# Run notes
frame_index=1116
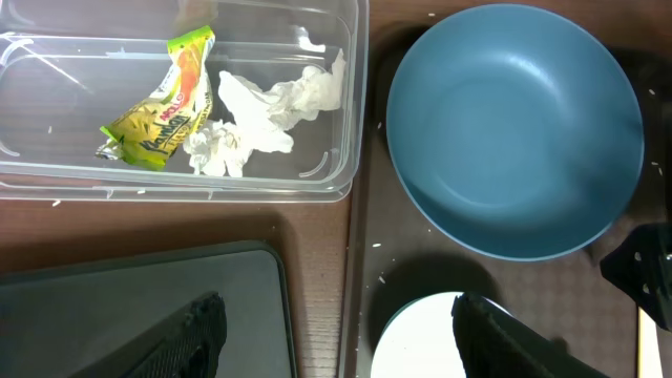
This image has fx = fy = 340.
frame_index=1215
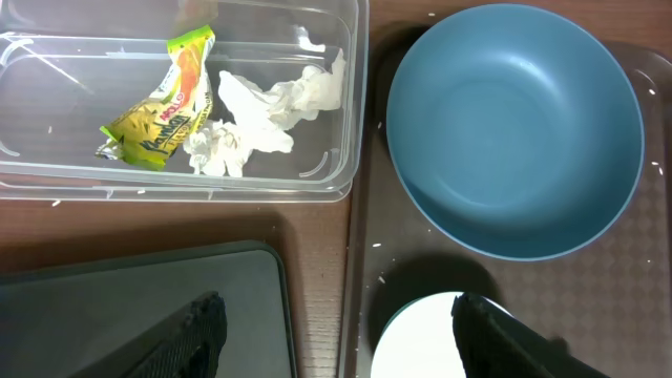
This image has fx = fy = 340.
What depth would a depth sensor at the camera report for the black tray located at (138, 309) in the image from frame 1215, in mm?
276 millimeters

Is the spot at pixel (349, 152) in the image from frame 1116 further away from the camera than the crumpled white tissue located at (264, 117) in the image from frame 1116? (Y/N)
N

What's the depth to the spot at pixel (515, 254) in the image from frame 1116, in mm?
250 millimeters

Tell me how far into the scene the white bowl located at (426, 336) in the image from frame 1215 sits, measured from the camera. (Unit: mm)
276 millimeters

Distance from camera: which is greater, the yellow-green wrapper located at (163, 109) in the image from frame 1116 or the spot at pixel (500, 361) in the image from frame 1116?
The yellow-green wrapper located at (163, 109) in the image from frame 1116

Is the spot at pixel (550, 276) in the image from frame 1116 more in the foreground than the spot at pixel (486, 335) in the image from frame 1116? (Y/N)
N

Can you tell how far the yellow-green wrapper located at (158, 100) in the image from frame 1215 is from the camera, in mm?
263 millimeters

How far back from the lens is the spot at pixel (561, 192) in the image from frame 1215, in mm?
298 millimeters

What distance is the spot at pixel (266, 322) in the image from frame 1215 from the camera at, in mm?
279 millimeters

